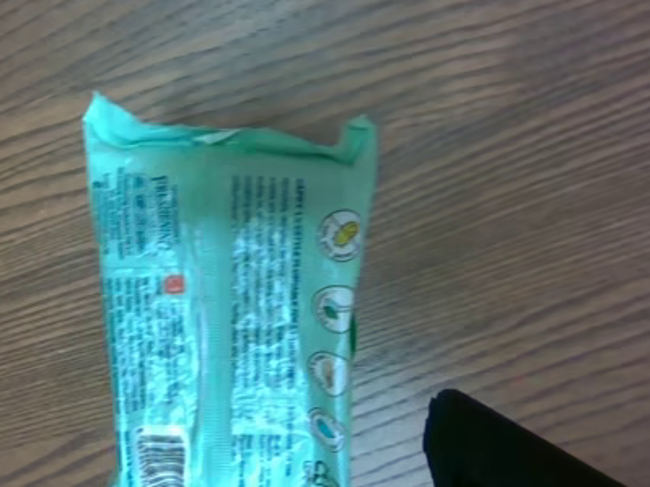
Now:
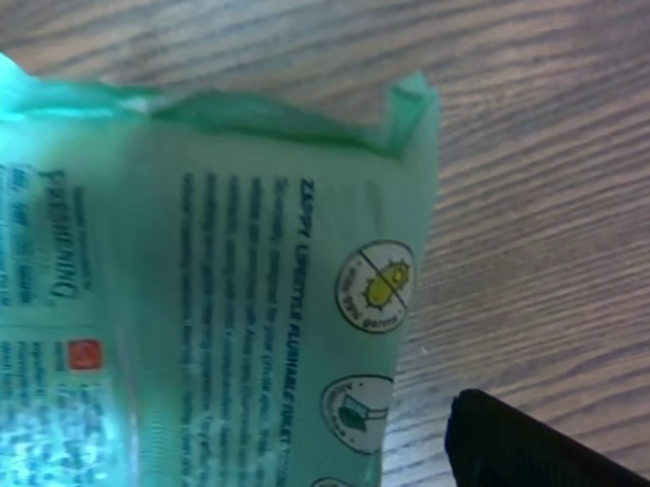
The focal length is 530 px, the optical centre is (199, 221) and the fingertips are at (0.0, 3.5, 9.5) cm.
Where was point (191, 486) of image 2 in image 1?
[237, 364]
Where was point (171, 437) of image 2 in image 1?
[225, 333]
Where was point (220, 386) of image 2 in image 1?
[254, 299]
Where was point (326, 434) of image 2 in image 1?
[317, 324]
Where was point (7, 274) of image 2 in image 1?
[130, 236]
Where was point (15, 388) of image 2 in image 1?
[133, 305]
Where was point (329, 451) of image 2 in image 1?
[319, 335]
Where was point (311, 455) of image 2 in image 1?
[309, 339]
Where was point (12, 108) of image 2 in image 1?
[130, 141]
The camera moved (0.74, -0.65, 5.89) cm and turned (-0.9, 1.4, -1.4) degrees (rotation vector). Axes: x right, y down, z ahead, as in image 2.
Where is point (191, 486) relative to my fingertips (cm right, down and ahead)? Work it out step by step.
In image 1: (237, 364)
Lens distortion: small
Without the rotation = (237, 364) rotated by (0.9, -1.4, 1.4) degrees = (220, 356)
Parallax in y = 356 − 486 = -130 px
Pixels from centre = 356 − 221 = 135 px
Depth = (focal length × move down − pixels from centre × move ahead) ÷ parallax = (530 × (-0.65) − 135 × 5.89) ÷ (-130) = (-344.5 − 795.15) ÷ (-130) = -1139.65 ÷ (-130) = 8.8 cm
Right of the camera = (x − centre x) × depth ÷ focal length = (191 − 199) × 8.8 ÷ 530 = -0.1 cm
Down from the camera = (y − centre y) × depth ÷ focal length = (486 − 221) × 8.8 ÷ 530 = 4.4 cm
From the fingertips = (right, down, depth) − fingertips = (-0.1, 4.4, 8.8) − (0.0, 3.5, 9.5) = (-0.1, 0.9, -0.7) cm
Would closing now pinch that exact spot? yes
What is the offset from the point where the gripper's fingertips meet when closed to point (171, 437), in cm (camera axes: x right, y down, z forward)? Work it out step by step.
In image 1: (225, 333)
Lens distortion: small
Without the rotation = (225, 333) rotated by (0.9, -1.4, 1.4) degrees = (209, 325)
Parallax in y = 325 − 437 = -112 px
Pixels from centre = 325 − 221 = 104 px
Depth = (focal length × move down − pixels from centre × move ahead) ÷ parallax = (530 × (-0.65) − 104 × 5.89) ÷ (-112) = (-344.5 − 612.56) ÷ (-112) = -957.06 ÷ (-112) = 8.5 cm
Right of the camera = (x − centre x) × depth ÷ focal length = (171 − 199) × 8.5 ÷ 530 = -0.4 cm
Down from the camera = (y − centre y) × depth ÷ focal length = (437 − 221) × 8.5 ÷ 530 = 3.5 cm
From the fingertips = (right, down, depth) − fingertips = (-0.4, 3.5, 8.5) − (0.0, 3.5, 9.5) = (-0.4, 0.0, -1.0) cm
Would closing now pinch that exact spot? yes
